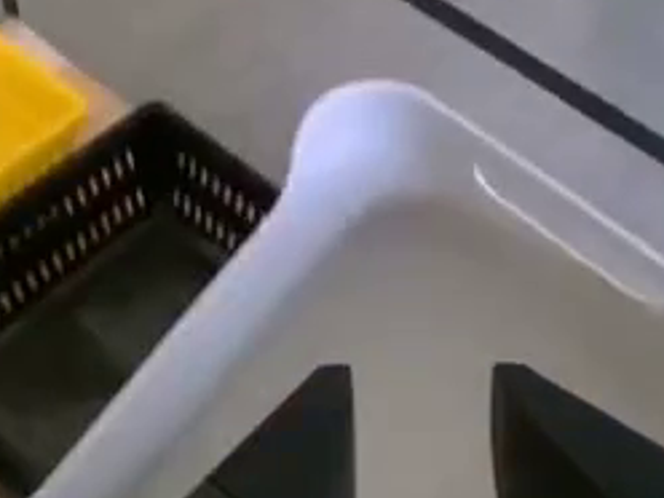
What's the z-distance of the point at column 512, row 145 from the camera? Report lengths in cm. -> 182.7 centimetres
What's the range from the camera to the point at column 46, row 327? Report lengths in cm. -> 37.5 centimetres
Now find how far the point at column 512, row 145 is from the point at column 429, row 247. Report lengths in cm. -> 158.6 centimetres
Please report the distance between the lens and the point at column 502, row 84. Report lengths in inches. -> 75.6 inches
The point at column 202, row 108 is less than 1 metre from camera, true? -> no
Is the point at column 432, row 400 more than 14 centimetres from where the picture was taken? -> yes
